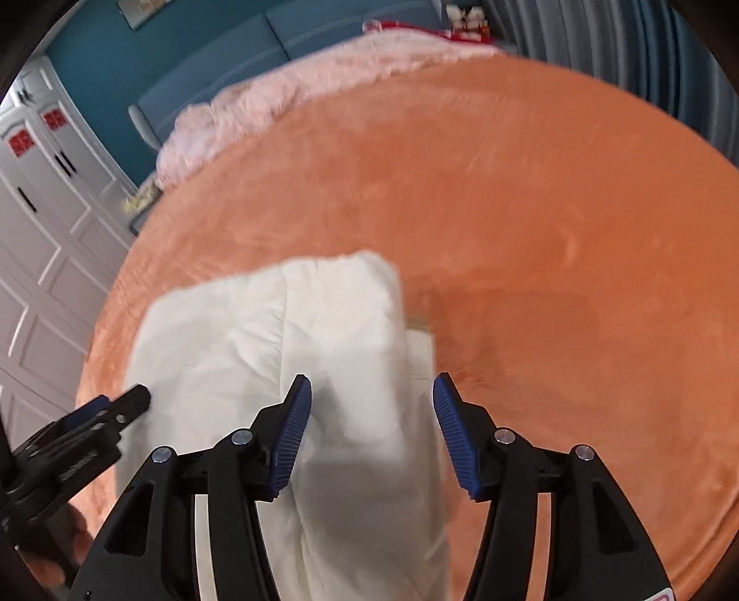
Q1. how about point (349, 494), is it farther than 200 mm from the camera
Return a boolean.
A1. False

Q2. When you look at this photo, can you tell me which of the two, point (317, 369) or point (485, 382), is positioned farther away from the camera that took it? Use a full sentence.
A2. Of point (317, 369) and point (485, 382), the more distant from the viewpoint is point (485, 382).

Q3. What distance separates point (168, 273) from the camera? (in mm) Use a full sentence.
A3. Point (168, 273) lies at roughly 467 mm from the camera.

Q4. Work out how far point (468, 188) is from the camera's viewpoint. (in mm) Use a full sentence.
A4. From the lens, point (468, 188) is about 285 mm away.

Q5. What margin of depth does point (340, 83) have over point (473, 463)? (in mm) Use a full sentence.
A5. The depth of point (340, 83) exceeds that of point (473, 463) by 805 mm.

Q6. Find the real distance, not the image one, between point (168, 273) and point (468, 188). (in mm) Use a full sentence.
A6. Measured in 3D, the distance from point (168, 273) to point (468, 188) is 551 mm.

